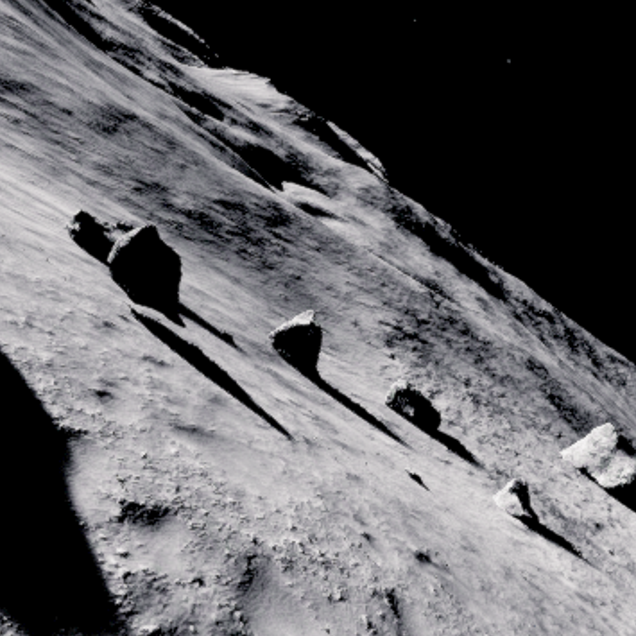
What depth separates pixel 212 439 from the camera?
7.54 metres

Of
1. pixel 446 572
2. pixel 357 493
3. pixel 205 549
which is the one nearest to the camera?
pixel 205 549

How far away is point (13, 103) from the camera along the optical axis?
116 ft

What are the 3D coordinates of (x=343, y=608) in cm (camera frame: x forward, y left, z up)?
(582, -24, -292)

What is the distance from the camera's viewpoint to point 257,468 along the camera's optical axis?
7.64 metres

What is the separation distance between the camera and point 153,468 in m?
5.80

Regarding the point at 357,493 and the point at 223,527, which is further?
the point at 357,493

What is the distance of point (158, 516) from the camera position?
5.12 m

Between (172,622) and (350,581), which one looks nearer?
(172,622)

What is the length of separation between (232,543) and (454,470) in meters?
19.3

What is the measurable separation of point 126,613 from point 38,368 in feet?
10.4

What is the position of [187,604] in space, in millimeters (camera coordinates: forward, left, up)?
(4401, 1020, -2221)

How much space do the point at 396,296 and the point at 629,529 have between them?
35.4 m

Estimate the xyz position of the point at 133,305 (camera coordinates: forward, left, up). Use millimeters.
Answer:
(12609, 4150, 273)

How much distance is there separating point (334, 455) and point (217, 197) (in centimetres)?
4403

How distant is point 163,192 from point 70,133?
7.42 meters

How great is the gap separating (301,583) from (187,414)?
2.93m

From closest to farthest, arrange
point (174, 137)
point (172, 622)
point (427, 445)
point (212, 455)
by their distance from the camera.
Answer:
point (172, 622) → point (212, 455) → point (427, 445) → point (174, 137)

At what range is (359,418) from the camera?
804 inches

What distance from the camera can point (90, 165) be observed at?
35688mm

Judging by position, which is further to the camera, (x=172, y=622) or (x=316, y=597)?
(x=316, y=597)

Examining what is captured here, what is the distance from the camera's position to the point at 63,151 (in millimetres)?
34272

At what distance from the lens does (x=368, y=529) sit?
836 centimetres
